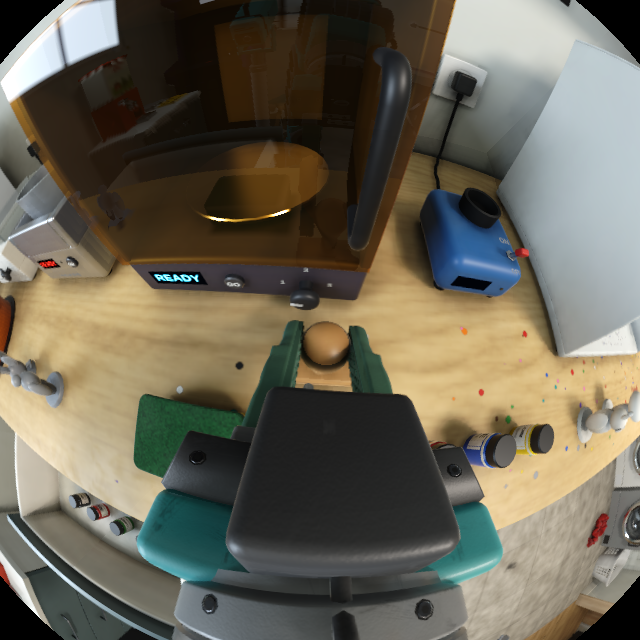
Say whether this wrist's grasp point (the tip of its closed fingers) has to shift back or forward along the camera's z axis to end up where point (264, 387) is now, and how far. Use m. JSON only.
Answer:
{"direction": "back", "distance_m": 0.072}

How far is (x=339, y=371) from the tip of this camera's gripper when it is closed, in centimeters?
3.9

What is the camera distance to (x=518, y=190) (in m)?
0.276

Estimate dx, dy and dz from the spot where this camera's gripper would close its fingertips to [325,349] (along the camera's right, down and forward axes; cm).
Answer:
(-0.1, 0.7, -3.3)

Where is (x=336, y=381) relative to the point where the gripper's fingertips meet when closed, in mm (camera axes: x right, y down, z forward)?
(9, 38, 18)

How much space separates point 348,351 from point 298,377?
6.1 cm

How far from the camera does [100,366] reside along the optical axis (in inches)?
7.54

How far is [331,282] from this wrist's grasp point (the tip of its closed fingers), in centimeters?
5.1

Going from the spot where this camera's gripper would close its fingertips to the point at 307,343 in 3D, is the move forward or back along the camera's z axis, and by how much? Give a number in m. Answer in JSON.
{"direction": "back", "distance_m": 0.029}

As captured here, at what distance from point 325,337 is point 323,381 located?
6.3 cm

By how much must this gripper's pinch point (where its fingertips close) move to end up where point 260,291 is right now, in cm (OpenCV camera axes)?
(-5.8, -3.6, 5.2)

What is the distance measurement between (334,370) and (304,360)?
19mm

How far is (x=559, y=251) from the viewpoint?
21.1 cm

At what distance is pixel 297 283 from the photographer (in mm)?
204

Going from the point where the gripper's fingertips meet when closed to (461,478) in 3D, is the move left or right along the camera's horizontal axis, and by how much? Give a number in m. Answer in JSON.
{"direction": "right", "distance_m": 0.034}

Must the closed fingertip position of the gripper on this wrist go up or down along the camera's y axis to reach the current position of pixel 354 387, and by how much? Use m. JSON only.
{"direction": "down", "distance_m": 0.023}

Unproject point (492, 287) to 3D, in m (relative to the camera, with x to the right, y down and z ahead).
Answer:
(0.182, -0.034, 0.215)

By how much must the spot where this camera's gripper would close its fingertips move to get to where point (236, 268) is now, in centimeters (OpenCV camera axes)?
(-7.0, -5.1, 1.9)

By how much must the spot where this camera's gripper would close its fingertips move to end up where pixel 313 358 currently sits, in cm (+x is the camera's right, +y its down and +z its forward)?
(-0.7, 1.2, -3.1)

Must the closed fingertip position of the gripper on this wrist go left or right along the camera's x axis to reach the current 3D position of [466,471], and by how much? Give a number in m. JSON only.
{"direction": "right", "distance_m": 0.036}
